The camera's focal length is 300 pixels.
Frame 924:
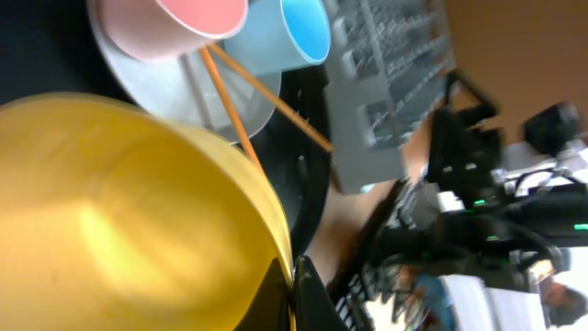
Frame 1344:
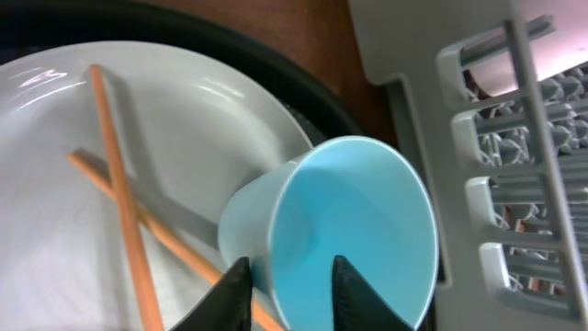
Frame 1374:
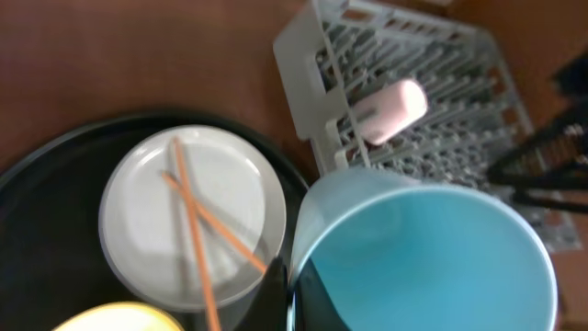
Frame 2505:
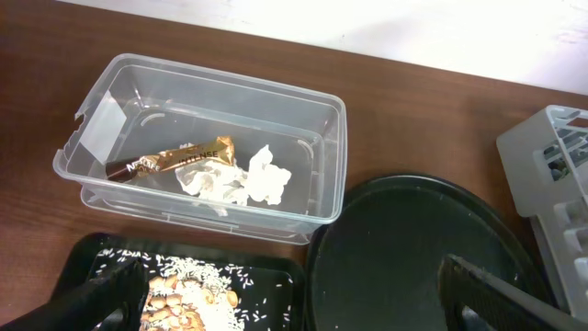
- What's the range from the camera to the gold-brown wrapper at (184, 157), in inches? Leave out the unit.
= 16.0
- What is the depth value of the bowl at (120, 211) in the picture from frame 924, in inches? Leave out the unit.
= 5.1
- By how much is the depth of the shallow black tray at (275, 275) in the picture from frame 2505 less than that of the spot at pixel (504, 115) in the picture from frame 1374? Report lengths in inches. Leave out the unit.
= 9.1
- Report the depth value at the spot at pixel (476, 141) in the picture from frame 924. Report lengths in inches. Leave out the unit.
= 11.4
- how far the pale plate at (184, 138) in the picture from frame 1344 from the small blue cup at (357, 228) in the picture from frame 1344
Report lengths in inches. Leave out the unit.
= 4.1
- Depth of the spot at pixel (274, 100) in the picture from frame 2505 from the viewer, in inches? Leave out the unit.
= 17.3
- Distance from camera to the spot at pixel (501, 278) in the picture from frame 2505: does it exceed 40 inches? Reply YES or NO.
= NO
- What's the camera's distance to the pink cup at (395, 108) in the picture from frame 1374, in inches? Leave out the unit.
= 15.8
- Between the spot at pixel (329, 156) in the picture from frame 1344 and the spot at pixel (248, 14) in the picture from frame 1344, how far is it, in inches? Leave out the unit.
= 5.2
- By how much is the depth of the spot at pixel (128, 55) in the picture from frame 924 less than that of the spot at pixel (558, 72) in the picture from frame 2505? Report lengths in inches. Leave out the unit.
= 16.6
